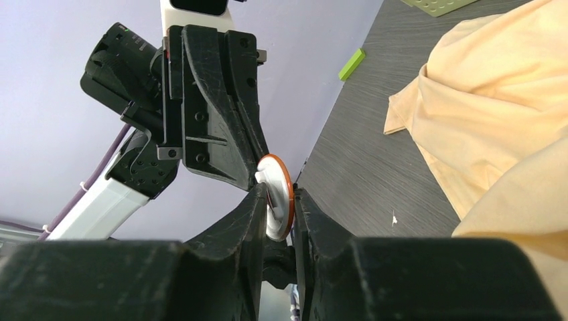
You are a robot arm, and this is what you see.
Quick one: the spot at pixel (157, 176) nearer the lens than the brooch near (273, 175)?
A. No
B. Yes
A
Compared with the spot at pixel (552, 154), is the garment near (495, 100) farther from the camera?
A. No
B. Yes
B
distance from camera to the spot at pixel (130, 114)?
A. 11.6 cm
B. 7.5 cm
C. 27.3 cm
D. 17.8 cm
C
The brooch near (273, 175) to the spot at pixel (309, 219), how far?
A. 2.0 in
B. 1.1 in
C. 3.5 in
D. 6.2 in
A
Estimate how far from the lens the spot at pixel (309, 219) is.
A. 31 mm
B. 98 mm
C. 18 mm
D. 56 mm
B
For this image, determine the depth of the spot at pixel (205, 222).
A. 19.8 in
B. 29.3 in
B
